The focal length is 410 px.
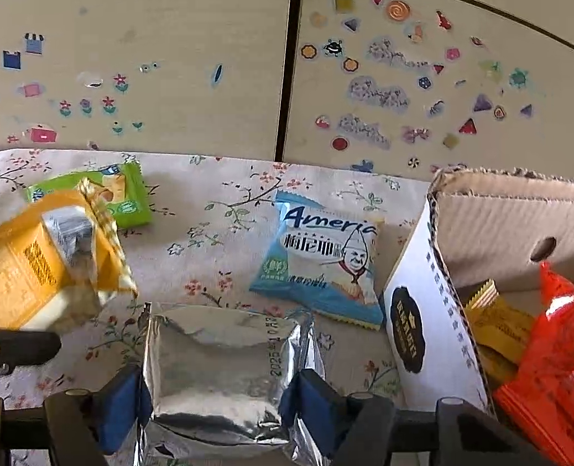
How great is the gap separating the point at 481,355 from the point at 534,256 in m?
0.078

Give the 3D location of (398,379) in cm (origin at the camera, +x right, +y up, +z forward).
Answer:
(5.6, -6.8, 18.5)

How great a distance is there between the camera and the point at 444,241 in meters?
0.175

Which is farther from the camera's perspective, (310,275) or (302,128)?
(302,128)

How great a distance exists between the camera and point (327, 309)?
201 millimetres

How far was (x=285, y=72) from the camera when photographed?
0.260 m

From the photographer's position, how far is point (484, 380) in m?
0.117

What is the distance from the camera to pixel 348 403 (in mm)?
96

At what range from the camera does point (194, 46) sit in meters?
0.241

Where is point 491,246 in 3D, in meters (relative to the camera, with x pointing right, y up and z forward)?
(0.102, -0.004, 0.186)

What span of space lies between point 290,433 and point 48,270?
4.26 inches

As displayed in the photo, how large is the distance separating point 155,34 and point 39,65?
0.304 feet

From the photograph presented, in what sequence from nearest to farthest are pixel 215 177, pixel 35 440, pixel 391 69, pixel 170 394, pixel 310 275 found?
pixel 35 440
pixel 170 394
pixel 310 275
pixel 391 69
pixel 215 177

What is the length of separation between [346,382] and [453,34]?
0.219 metres

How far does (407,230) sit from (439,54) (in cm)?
12.1

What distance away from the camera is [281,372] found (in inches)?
5.08

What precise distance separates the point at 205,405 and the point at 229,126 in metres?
0.213

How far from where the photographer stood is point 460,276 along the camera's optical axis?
19.8 cm

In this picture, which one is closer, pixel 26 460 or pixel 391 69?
pixel 26 460

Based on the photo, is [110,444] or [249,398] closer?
[110,444]

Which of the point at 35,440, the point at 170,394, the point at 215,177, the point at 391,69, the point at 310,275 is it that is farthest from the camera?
the point at 215,177

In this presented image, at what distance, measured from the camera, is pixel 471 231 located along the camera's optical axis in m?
0.176

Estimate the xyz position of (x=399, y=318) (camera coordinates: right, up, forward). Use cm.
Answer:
(5.3, -3.8, 18.3)
